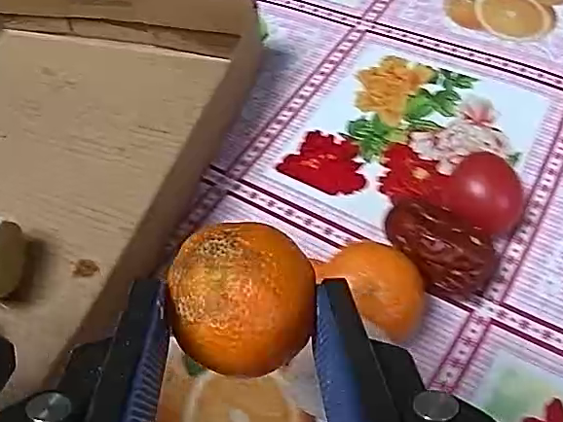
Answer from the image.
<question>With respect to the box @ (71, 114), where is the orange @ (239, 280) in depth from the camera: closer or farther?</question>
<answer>closer</answer>
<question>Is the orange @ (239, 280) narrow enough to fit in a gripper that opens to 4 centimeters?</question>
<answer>Yep.</answer>
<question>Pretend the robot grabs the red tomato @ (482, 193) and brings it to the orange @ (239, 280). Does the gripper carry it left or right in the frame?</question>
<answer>left</answer>
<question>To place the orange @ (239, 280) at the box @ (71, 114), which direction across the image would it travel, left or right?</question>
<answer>left</answer>
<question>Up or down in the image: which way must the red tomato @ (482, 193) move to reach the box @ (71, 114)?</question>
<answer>up</answer>
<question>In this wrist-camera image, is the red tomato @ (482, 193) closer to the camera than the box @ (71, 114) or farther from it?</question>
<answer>closer</answer>
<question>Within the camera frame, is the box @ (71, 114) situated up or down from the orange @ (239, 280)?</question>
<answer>up</answer>
